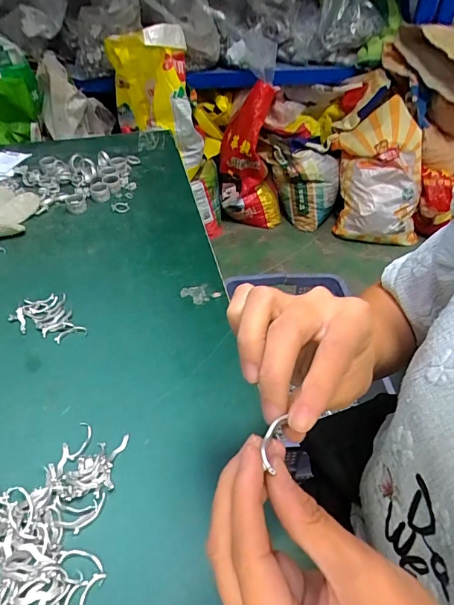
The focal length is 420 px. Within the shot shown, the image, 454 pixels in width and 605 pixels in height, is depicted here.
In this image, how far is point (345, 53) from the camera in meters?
1.76

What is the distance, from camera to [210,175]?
1812 mm

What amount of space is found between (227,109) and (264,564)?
193.5 centimetres

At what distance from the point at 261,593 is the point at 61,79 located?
176.5cm

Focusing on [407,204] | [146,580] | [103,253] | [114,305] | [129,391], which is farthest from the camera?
[407,204]

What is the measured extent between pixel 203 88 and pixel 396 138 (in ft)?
2.59

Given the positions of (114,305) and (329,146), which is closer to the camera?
(114,305)

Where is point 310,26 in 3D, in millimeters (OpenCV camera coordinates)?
(334, -1104, 1690)

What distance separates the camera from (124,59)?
1511 mm

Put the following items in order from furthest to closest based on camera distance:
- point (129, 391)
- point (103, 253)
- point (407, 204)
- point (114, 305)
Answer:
point (407, 204) → point (103, 253) → point (114, 305) → point (129, 391)

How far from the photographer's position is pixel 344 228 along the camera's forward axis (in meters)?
1.81

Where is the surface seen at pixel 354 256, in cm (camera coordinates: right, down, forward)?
(52.9, -19.0, 175.3)

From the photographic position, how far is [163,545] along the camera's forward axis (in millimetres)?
303

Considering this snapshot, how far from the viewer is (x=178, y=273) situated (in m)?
0.52

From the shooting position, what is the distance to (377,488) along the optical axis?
30.7 cm

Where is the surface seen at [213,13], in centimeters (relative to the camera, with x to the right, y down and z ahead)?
(-5.2, -109.1, 159.2)

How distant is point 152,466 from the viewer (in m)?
0.34

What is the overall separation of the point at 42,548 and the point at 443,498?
262 millimetres

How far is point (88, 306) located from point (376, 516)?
345 mm

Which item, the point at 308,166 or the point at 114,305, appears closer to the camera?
the point at 114,305

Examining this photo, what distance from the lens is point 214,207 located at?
1.86 metres

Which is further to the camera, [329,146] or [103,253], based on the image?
[329,146]

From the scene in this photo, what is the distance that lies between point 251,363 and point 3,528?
0.24 meters
